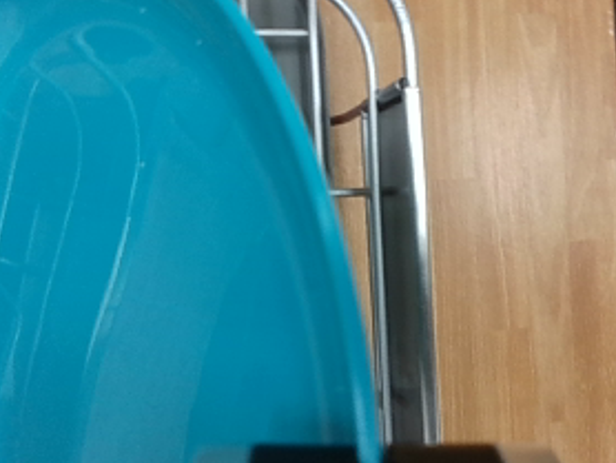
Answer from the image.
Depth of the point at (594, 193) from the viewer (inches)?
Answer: Approximately 15.2 in.
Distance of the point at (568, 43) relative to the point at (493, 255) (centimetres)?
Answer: approx 12.8 cm
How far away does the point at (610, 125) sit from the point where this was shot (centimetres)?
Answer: Its depth is about 38.8 cm.
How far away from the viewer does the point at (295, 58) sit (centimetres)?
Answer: Its depth is about 32.2 cm.
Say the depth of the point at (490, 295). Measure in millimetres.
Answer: It's roughly 375 mm from the lens.
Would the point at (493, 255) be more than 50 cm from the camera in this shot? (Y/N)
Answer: N
